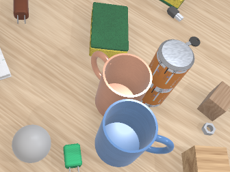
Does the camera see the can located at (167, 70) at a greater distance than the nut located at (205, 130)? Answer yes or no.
No.
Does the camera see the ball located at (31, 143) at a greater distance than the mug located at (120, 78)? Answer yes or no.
No.
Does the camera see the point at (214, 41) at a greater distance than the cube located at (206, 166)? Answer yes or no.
Yes.
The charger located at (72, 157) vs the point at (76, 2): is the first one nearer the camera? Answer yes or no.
Yes.
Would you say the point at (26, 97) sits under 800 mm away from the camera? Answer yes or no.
Yes.
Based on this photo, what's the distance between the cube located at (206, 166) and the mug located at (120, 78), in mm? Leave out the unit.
195
